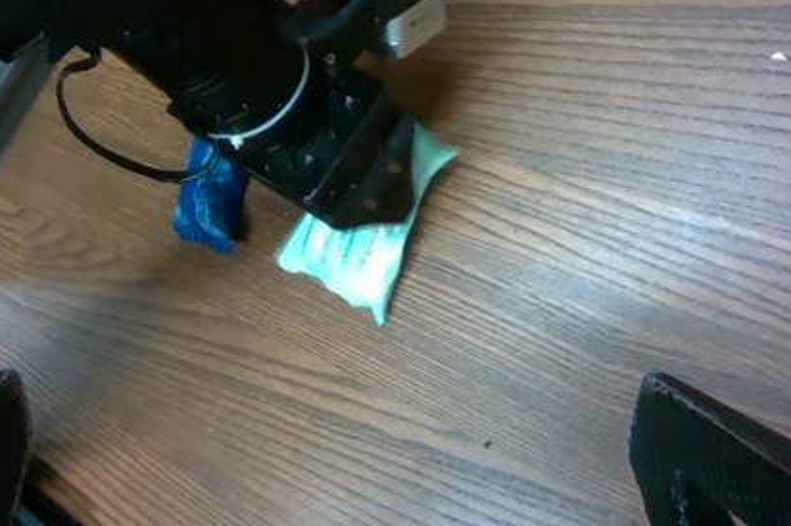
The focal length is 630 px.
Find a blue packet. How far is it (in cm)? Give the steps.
Pixel: (208, 200)
Endpoints: (182, 188), (243, 203)
Size in pixels = √((243 - 182)² + (203 - 188)²) = 63 px
Real size ≈ 4.5 cm
Depth = focal length × real size / size in pixels = 630 × 4.5 / 63 = 45.0 cm
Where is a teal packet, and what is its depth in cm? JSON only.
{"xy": [361, 248], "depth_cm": 39.0}
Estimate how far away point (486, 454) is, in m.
0.361
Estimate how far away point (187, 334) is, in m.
0.471
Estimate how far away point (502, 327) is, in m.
0.367
